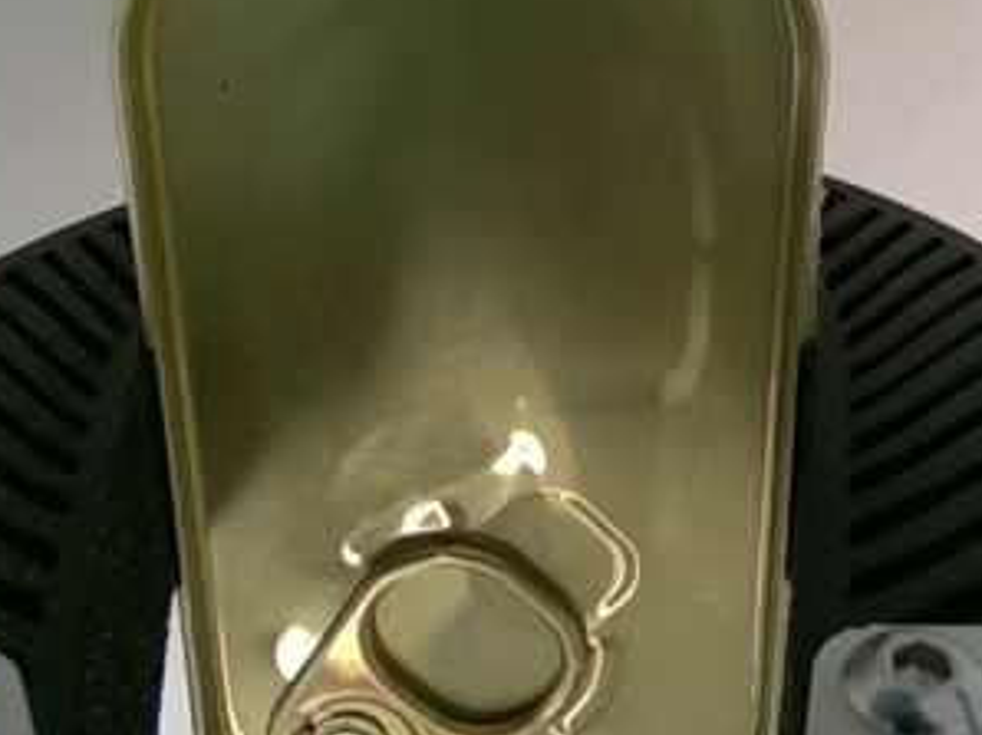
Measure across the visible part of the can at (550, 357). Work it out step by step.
True size: about 5.3 cm
Endpoints: (156, 357), (795, 357)
Size in the image = 795 - 156 = 639 px
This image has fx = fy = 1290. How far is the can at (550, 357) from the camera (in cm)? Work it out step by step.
Depth = focal length * true size / size in the image = 1290 * 5.3 / 639 = 10.7 cm
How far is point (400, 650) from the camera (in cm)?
11.6
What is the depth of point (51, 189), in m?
0.172
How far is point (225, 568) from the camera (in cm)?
11.2
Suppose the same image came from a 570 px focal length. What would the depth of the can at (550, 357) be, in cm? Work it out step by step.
Depth = focal length * true size / size in the image = 570 * 5.3 / 639 = 4.7 cm
